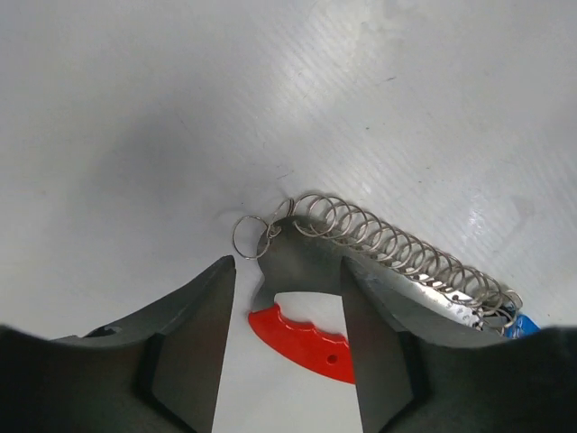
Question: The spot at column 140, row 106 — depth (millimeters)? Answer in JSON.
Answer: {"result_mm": 157}

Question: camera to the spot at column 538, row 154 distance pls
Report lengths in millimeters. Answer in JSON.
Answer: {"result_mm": 188}

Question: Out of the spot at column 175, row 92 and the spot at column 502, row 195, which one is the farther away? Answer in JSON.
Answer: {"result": "spot at column 502, row 195"}

